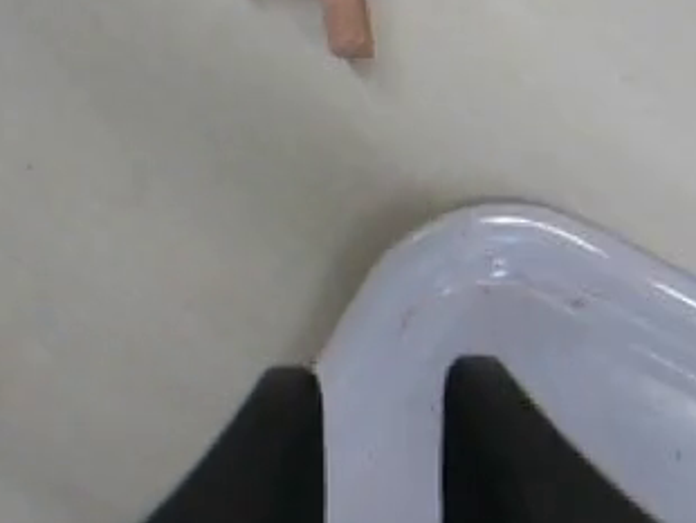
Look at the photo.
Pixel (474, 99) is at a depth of 21.4 cm.
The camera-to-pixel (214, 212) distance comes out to 21.9 cm.
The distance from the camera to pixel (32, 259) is 22.2 cm.
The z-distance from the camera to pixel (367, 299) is 21.5 cm.
